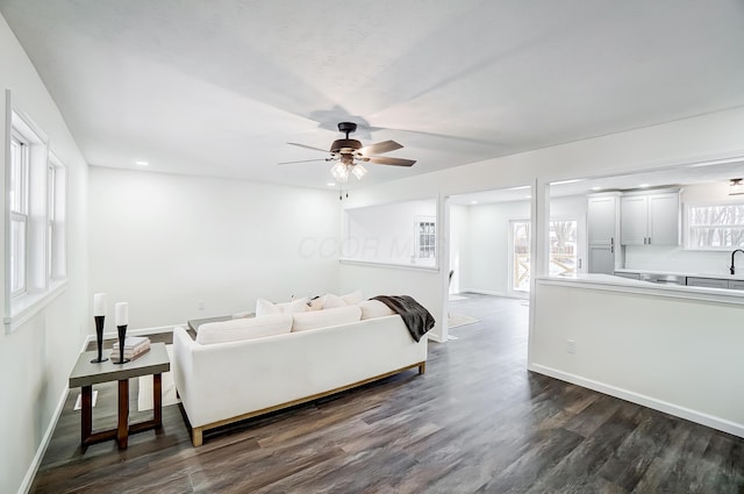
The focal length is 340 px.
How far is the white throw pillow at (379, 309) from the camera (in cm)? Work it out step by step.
Edge pixels: (361, 318), (395, 313)
True size: about 36.3 cm
Size in the image = sqrt((395 - 361)^2 + (318 - 313)^2) = 34 px
Depth = focal length * true size / size in the image = 340 * 36.3 / 34 = 363.0 cm
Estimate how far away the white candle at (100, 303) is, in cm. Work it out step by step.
Edge pixels: (100, 292), (100, 316)
True size: about 17.5 cm
Size in the image = 316 - 292 = 24 px
Depth = focal length * true size / size in the image = 340 * 17.5 / 24 = 247.9 cm
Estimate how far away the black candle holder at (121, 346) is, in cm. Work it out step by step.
Edge pixels: (121, 324), (120, 364)
True size: about 29.1 cm
Size in the image = sqrt((121 - 120)^2 + (364 - 324)^2) = 40 px
Depth = focal length * true size / size in the image = 340 * 29.1 / 40 = 247.3 cm
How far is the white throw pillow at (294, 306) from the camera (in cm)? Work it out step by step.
Edge pixels: (277, 305), (308, 300)
True size: about 31.2 cm
Size in the image = sqrt((308 - 277)^2 + (305 - 300)^2) = 31 px
Depth = focal length * true size / size in the image = 340 * 31.2 / 31 = 342.2 cm
